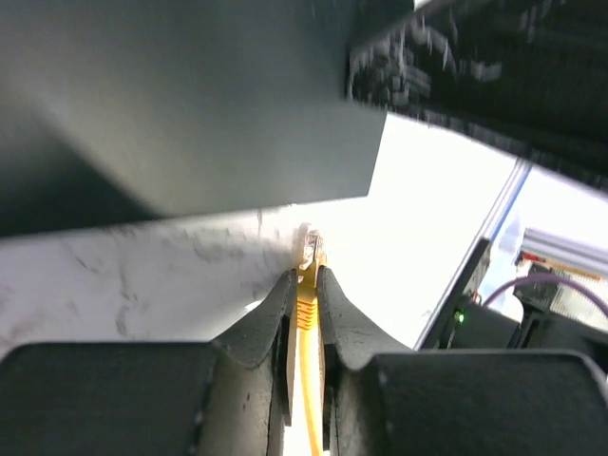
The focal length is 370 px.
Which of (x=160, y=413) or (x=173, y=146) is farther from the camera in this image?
(x=173, y=146)

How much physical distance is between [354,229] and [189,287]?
93 mm

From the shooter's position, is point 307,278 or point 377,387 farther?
point 307,278

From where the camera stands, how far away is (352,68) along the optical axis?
95 millimetres

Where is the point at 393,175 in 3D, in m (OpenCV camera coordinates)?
(0.044, -0.029, 0.197)

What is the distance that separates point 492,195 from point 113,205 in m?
0.407

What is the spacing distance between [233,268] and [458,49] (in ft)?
0.297

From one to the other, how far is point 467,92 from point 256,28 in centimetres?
4.9

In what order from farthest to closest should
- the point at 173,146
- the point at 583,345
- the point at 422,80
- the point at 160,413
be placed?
the point at 583,345 → the point at 422,80 → the point at 173,146 → the point at 160,413

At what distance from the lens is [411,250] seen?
0.844 ft

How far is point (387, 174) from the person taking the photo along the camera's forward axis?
7.49 inches

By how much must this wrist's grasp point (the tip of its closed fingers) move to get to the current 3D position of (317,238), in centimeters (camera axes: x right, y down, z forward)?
(0.5, -1.5, 0.7)

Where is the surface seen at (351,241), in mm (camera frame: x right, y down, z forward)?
(21, 6, 185)

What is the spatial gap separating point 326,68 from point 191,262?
2.60 inches

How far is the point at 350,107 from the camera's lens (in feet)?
0.337

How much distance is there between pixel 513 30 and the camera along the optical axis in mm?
75

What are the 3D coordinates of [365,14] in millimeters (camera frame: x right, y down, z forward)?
(14, -55, 95)

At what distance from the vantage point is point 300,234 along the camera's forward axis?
149 millimetres

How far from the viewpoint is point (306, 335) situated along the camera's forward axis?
0.506ft

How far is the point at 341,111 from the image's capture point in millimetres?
100

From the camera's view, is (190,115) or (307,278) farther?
(307,278)

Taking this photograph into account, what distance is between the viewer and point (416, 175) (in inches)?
8.65

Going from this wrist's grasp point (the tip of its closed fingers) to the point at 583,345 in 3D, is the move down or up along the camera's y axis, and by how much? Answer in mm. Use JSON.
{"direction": "down", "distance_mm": 80}

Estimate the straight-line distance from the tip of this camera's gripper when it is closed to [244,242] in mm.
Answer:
34

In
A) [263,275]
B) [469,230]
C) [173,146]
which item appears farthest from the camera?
[469,230]

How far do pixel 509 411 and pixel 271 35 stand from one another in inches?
2.88

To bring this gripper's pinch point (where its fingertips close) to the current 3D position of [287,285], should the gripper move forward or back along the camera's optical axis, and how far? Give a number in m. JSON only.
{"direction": "back", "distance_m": 0.027}
